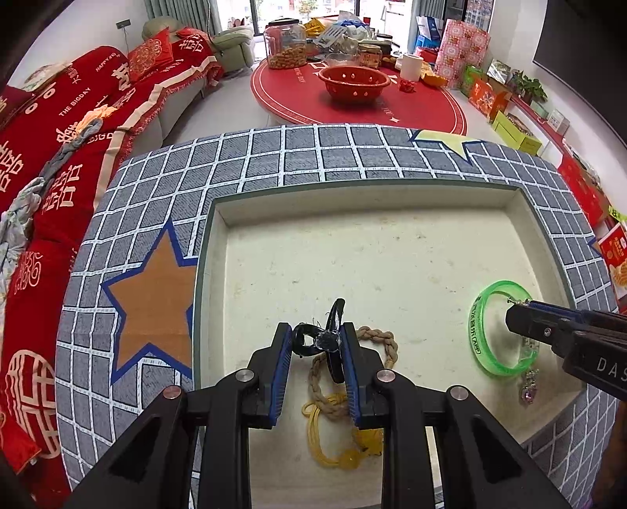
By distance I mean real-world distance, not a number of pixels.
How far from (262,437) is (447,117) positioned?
29.40 inches

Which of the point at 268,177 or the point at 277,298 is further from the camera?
the point at 268,177

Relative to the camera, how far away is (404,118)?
47.7cm

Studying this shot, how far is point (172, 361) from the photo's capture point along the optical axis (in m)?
0.145

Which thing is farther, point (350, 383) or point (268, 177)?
point (268, 177)

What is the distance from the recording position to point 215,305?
0.495 ft

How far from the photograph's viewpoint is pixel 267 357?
9.1 cm

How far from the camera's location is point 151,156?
255 millimetres

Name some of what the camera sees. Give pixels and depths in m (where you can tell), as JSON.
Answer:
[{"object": "braided rope bracelet", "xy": [376, 337]}, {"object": "cream tray", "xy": [521, 204]}, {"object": "black clip", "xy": [333, 337], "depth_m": 0.121}, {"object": "yellow bead string", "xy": [333, 450]}]

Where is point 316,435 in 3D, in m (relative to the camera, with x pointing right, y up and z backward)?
(0.000, -0.099, -0.118)

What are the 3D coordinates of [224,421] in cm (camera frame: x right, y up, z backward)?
(-2.6, -4.4, -5.6)

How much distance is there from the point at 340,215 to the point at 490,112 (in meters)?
2.118

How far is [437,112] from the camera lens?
0.504 m

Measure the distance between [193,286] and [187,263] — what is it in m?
0.023

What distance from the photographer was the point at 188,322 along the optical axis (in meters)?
0.158

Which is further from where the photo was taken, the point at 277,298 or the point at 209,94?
the point at 209,94

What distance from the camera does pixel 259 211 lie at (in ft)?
0.592

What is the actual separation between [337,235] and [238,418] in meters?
0.147
